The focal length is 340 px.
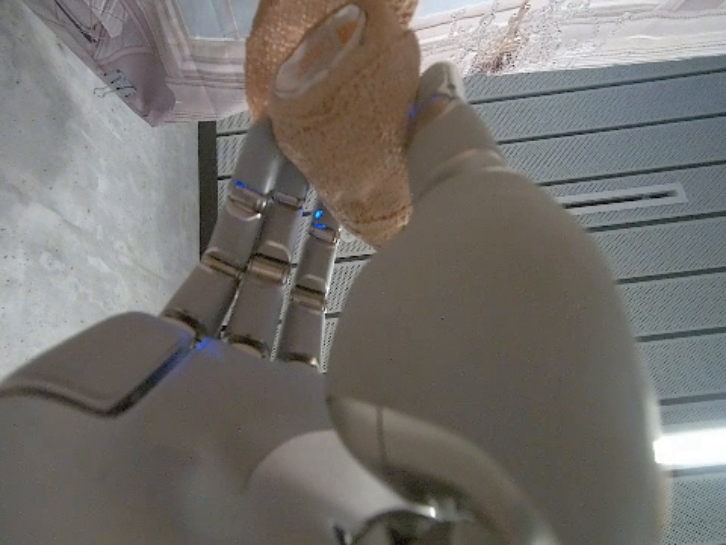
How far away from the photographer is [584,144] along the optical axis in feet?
4.977

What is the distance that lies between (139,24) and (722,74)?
2.198 meters

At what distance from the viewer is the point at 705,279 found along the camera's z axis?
1.418m

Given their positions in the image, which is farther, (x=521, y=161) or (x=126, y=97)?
(x=521, y=161)

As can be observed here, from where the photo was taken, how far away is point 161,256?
956mm

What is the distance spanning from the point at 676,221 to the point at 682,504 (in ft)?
3.041

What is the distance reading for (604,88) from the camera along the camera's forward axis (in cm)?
158.6

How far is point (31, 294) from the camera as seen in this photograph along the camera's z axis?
0.496m

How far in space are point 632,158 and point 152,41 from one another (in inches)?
68.09

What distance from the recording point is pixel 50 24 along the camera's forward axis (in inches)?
19.55

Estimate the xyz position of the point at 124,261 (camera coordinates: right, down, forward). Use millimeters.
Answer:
(-595, -26, 771)

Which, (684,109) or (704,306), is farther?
(684,109)

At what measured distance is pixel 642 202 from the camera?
1473 mm

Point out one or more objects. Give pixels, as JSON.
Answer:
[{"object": "arm wrap", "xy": [338, 114]}]

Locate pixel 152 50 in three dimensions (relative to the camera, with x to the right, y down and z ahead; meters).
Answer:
(-0.370, -0.357, 0.558)

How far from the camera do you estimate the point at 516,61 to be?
0.679 metres

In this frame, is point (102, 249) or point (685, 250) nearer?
point (102, 249)

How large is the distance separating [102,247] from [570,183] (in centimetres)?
162.6
